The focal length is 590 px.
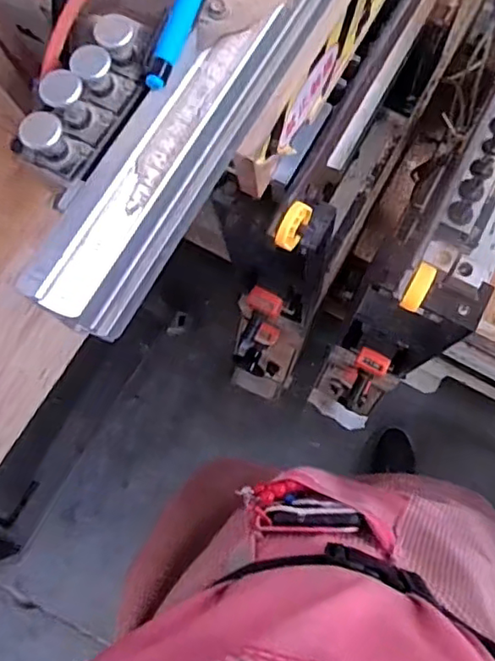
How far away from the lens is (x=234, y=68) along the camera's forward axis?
32.4cm

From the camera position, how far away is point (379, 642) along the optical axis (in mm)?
312

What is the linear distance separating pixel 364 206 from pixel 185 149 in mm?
749

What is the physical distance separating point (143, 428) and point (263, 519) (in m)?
0.950

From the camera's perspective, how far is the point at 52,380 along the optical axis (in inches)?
31.29

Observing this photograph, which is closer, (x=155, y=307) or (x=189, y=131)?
(x=189, y=131)

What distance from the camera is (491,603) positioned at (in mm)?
509

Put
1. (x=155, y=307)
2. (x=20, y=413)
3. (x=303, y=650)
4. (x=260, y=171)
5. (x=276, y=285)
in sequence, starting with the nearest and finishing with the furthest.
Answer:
1. (x=303, y=650)
2. (x=260, y=171)
3. (x=20, y=413)
4. (x=276, y=285)
5. (x=155, y=307)

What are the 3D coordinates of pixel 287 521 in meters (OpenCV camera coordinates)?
(0.035, 0.155, 0.506)

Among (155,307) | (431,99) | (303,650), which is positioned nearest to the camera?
(303,650)

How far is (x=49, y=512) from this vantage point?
1.319 metres

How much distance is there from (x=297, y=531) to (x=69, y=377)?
888 millimetres

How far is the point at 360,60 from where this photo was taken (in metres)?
0.570

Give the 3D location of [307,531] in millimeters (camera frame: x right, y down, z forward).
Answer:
(51, 162, 501)

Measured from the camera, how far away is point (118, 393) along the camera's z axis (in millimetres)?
1352

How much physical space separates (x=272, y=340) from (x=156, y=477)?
22.63 inches

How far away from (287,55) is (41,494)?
44.72 inches

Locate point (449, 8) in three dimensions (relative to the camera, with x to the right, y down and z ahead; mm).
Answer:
(282, -451, 762)

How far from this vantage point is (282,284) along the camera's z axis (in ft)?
2.904

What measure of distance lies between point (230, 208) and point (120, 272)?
37.0 centimetres

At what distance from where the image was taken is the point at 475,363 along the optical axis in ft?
3.910

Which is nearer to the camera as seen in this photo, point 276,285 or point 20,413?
point 20,413

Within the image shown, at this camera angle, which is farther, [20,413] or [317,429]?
[317,429]
